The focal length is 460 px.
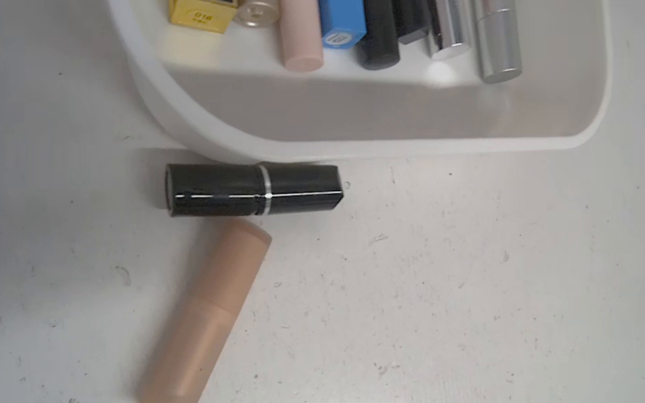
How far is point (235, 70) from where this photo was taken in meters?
0.227

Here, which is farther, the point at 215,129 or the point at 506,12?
the point at 506,12

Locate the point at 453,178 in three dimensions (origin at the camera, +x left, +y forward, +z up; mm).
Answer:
(-85, 287, 12)

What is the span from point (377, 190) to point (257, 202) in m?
0.081

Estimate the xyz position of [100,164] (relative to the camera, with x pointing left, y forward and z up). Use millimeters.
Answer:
(91, 198, 13)

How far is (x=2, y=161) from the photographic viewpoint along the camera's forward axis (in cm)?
18.3

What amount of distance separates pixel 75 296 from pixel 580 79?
0.922 feet

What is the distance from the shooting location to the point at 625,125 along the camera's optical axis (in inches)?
14.93

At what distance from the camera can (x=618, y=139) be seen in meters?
0.373

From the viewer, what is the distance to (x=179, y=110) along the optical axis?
0.157 m

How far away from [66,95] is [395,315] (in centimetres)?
18.7

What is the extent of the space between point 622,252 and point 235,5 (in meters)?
0.345

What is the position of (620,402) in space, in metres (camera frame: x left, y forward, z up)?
(-0.241, 0.342, -0.152)

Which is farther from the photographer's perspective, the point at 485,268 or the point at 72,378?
the point at 485,268

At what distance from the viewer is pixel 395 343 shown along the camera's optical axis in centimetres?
25.3

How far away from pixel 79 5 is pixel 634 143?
40.9cm

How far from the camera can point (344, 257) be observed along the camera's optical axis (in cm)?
24.5

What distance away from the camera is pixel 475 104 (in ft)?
0.986

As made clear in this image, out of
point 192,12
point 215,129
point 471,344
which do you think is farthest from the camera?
point 471,344

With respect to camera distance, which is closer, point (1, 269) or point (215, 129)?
point (215, 129)

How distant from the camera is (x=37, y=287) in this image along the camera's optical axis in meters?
0.182

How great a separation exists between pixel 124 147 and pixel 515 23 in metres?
0.241

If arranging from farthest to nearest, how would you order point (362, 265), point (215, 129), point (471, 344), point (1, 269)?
point (471, 344) → point (362, 265) → point (1, 269) → point (215, 129)
